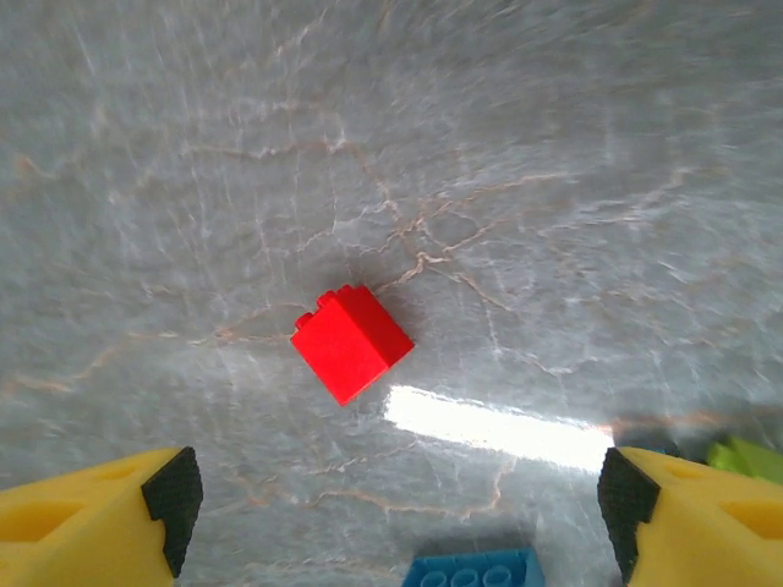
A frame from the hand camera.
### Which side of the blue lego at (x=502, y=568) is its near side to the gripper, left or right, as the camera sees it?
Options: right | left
left

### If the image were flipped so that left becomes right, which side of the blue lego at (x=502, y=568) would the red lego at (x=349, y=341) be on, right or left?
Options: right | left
right

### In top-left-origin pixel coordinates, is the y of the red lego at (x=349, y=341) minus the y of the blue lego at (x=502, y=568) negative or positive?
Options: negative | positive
negative

